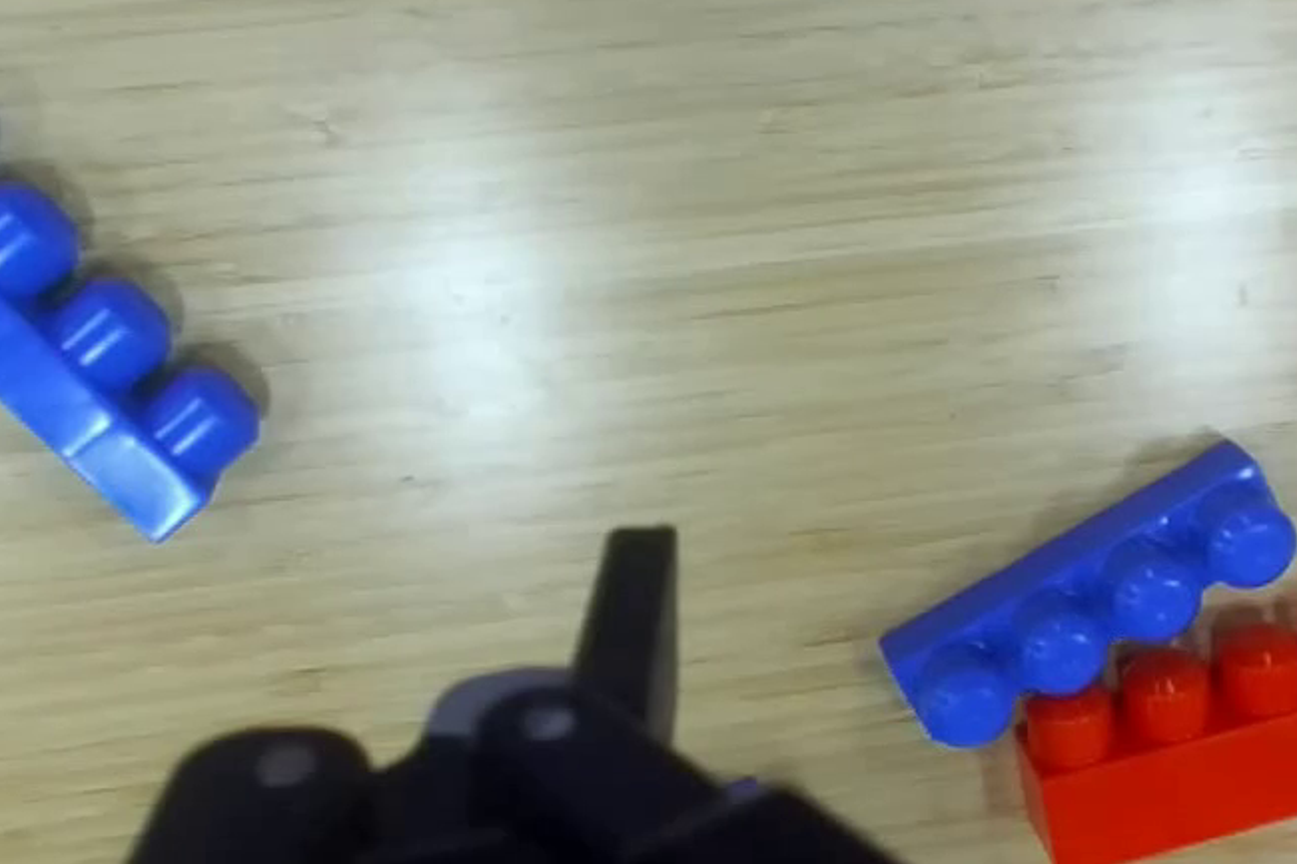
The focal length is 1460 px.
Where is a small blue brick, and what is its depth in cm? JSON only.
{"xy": [1010, 641], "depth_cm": 43.3}
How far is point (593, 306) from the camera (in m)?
0.412
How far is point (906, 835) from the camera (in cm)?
48.9
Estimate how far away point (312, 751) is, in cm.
10.8
